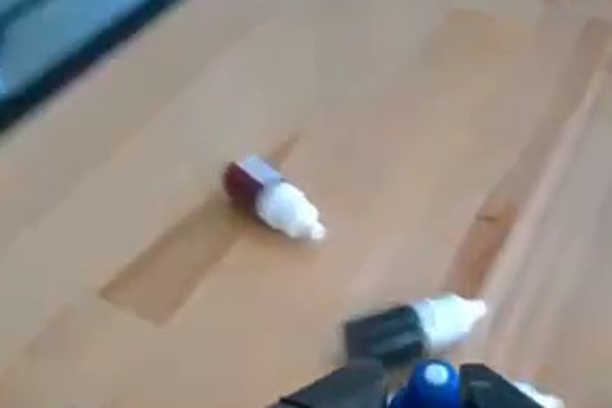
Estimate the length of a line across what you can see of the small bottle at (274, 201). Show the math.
Real size ≈ 4.7 cm
Opposite edges: (230, 166), (322, 239)
Size in pixels = √((322 − 230)² + (239 − 166)²) = 117 px
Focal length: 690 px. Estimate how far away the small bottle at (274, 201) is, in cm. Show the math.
Depth = focal length × real size / size in pixels = 690 × 4.7 / 117 = 27.7 cm
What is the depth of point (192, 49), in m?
0.36
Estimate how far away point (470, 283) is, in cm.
25.5
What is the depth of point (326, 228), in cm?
27.3
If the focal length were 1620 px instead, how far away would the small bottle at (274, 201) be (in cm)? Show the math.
Depth = focal length × real size / size in pixels = 1620 × 4.7 / 117 = 65.1 cm
